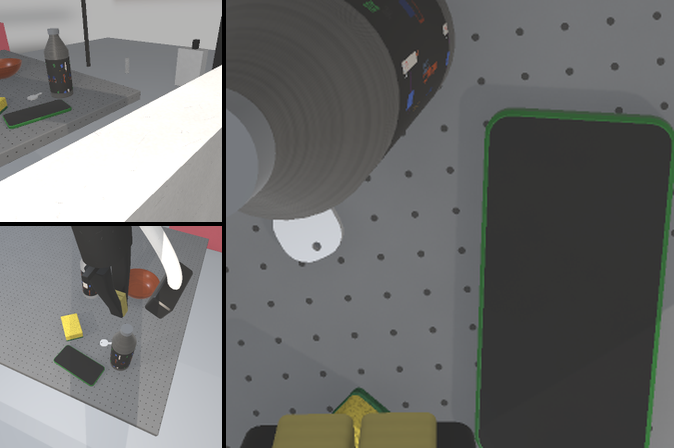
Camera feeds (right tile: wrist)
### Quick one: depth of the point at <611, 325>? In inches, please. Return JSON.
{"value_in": 17.1}

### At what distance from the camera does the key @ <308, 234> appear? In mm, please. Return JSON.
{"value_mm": 447}

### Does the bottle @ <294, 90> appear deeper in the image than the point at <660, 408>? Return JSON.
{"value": false}

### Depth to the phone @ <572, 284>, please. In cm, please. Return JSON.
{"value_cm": 43.2}

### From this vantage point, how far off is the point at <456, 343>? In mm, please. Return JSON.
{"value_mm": 457}

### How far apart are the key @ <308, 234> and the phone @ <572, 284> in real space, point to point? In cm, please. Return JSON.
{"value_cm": 11.2}

